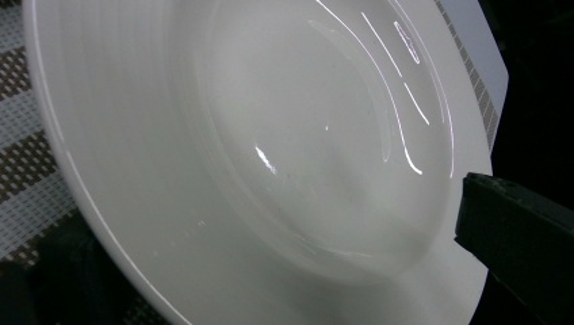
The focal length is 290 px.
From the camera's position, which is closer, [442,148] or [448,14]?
[442,148]

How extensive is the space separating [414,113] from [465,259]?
8.2cm

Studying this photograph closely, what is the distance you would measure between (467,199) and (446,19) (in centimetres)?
26.4

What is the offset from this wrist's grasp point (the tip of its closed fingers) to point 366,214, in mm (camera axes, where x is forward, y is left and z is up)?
(24, -28, -16)

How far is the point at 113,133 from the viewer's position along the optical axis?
63 mm

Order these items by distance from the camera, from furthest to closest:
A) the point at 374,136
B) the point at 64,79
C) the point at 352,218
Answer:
the point at 374,136
the point at 352,218
the point at 64,79

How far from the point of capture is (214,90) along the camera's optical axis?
107 millimetres

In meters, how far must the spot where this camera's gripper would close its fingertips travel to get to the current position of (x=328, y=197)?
0.021

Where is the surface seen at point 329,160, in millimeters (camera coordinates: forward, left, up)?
(137, -20, 1)

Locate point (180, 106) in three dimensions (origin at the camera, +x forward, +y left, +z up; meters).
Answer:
(0.081, 0.029, 0.016)

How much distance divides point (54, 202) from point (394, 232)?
0.127 m

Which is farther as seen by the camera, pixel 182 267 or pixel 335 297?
pixel 335 297

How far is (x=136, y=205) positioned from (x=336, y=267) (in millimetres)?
71

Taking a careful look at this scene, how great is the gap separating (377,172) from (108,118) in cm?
12.2

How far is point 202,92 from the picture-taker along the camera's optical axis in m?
0.101

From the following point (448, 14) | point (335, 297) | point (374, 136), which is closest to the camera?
point (335, 297)

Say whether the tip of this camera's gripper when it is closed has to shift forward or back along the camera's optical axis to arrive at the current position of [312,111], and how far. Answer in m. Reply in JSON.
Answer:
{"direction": "forward", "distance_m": 0.024}

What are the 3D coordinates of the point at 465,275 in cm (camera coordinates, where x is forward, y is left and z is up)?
(12.9, -7.9, -5.0)

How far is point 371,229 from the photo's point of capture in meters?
0.132

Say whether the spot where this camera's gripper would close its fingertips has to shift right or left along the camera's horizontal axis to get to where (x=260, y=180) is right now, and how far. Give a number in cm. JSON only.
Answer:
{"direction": "left", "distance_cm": 1.8}

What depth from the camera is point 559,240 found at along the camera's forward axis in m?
0.062

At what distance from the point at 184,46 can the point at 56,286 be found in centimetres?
7.1

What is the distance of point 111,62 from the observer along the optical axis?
0.220 ft

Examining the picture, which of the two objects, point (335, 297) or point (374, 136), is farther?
point (374, 136)

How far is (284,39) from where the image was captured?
0.443 feet

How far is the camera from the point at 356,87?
0.520 feet

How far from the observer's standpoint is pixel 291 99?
5.13 inches
